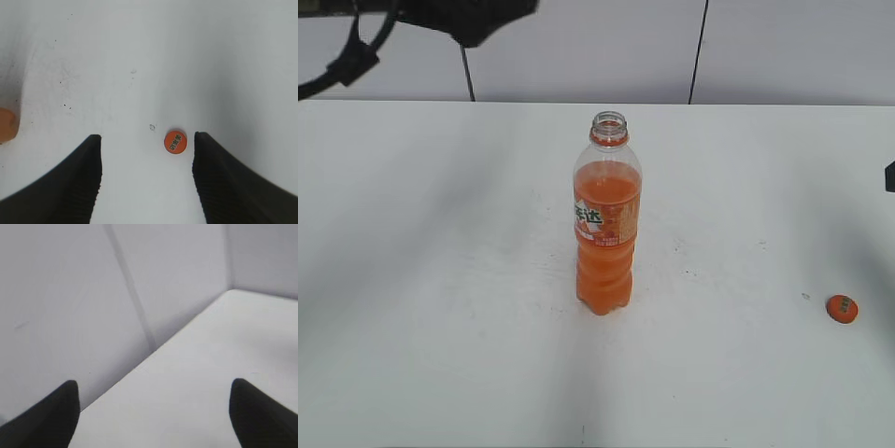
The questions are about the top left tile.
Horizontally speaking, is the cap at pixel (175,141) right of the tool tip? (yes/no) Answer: Yes
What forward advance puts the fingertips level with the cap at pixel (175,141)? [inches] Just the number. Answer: 5.5
